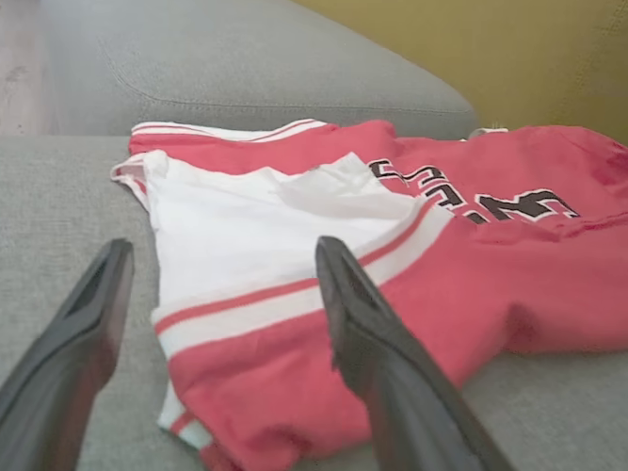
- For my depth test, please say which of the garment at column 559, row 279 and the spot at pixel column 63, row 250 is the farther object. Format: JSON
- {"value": "garment at column 559, row 279"}
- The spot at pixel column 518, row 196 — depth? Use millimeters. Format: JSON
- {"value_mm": 318}
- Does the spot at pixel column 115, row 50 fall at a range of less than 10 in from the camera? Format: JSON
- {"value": false}
